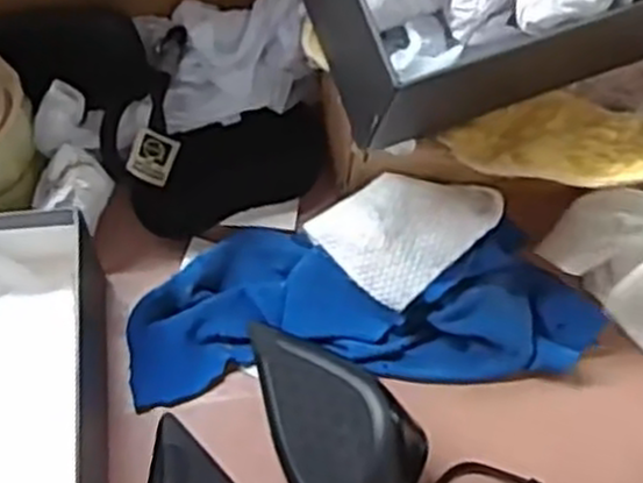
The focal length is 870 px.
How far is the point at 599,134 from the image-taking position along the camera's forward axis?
0.49 metres

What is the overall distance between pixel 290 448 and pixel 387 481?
0.06 meters

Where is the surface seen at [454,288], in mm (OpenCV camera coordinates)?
(77, 29, 533)

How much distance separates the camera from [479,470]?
519 mm

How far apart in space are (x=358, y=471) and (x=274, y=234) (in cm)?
18.3

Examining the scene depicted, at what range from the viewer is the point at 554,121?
19.92 inches

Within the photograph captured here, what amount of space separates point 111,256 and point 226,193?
0.289 feet

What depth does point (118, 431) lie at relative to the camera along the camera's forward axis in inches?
20.12

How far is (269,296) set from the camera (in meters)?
0.54

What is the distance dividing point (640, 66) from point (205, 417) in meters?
0.32

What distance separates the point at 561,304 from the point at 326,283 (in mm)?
146

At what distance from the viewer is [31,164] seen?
1.778 feet

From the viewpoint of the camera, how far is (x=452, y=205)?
52.2 centimetres

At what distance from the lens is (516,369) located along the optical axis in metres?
0.54

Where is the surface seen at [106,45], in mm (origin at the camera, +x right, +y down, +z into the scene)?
(-134, -120, 541)

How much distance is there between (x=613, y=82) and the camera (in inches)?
20.99

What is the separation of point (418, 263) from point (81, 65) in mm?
238

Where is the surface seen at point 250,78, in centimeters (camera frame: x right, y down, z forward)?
(-4.4, -9.7, 53.7)
